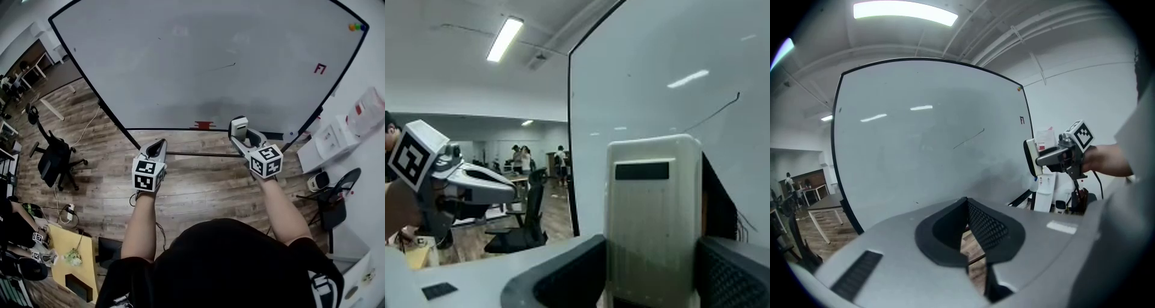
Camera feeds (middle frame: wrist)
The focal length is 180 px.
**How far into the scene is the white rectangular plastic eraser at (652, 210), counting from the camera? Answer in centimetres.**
Somewhere near 8.5 centimetres.

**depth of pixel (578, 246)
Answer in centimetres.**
That's 8.7 centimetres.

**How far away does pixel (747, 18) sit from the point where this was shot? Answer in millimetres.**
I'd say 166 millimetres.

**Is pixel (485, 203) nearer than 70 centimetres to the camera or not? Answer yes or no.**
yes

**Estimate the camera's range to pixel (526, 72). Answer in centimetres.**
About 467.7 centimetres from the camera.

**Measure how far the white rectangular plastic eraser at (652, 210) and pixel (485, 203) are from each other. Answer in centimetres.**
27.8 centimetres or so.

